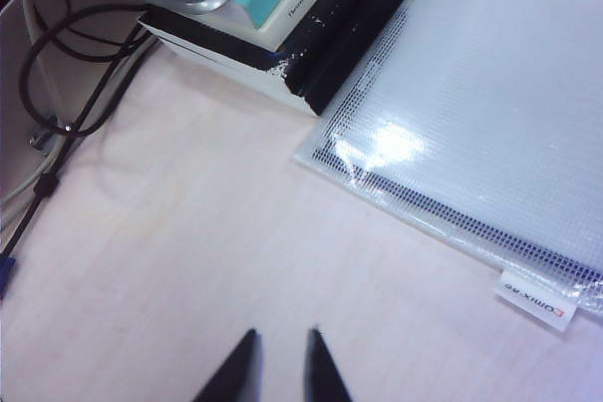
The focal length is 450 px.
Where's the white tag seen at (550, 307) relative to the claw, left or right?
Right.
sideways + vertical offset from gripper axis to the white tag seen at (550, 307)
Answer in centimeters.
Right: 12.9 centimeters and down: 10.8 centimeters.
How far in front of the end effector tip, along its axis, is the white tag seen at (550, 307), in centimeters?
Around 11.4 centimeters.
